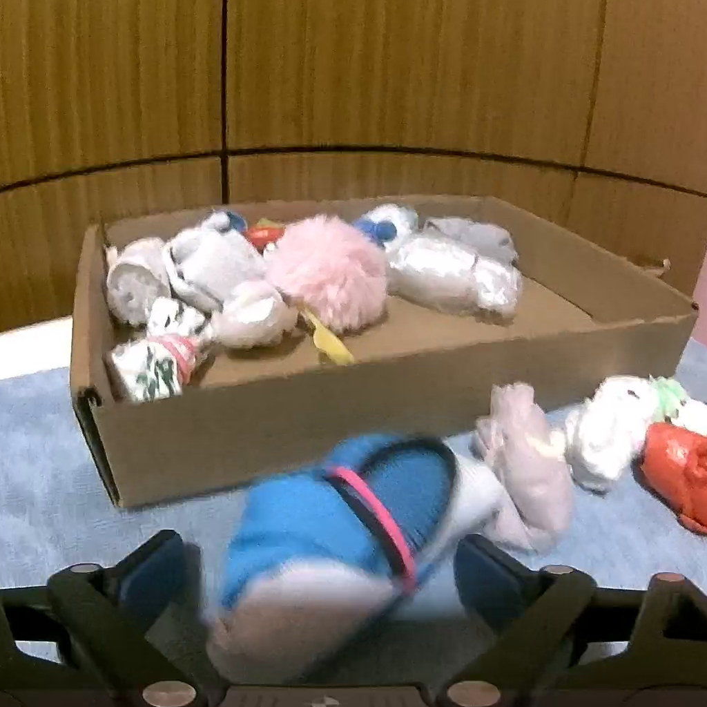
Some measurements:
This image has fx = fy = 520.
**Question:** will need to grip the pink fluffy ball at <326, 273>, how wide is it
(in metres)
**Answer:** about 0.06 m

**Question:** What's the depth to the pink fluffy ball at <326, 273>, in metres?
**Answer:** about 0.23 m

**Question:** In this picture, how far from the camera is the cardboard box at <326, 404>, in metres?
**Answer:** about 0.16 m

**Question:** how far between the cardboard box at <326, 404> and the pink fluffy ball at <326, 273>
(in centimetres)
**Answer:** about 9 cm

